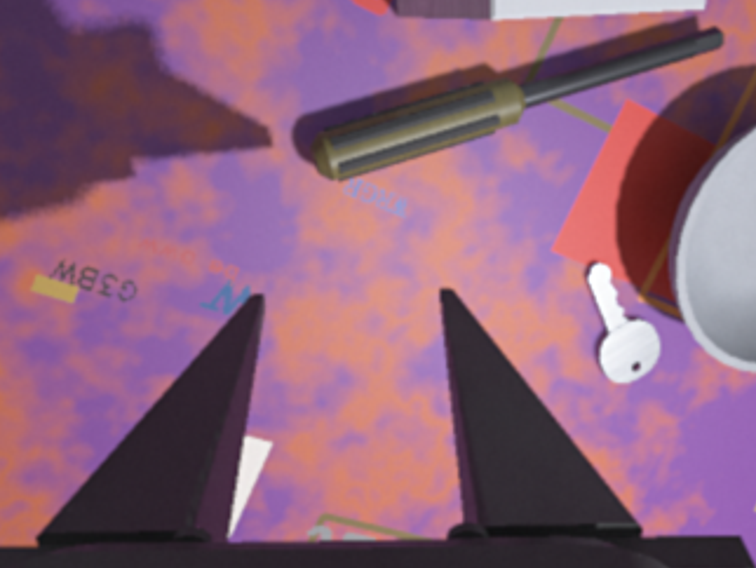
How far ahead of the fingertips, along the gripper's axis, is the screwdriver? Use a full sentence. To be level with the screwdriver, the gripper must still advance 63 mm.
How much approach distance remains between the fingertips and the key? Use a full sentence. In the pointing direction, the distance still to close between the jaws and the key is 69 mm.
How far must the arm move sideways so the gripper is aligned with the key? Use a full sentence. Compared with the fingertips, the key sits off to the side by 90 mm to the right.
